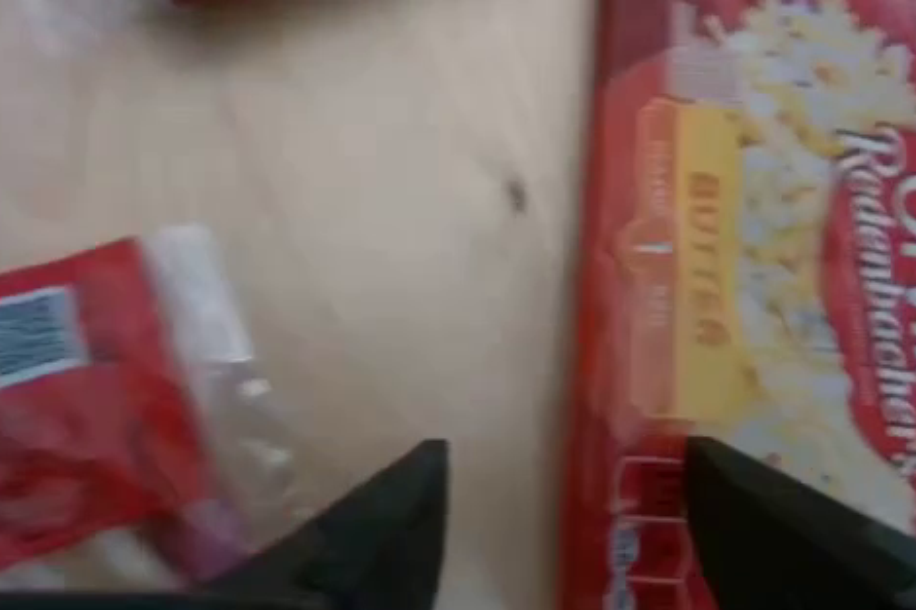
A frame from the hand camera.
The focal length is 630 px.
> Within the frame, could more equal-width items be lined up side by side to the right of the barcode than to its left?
yes
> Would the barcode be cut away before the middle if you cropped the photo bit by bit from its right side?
no
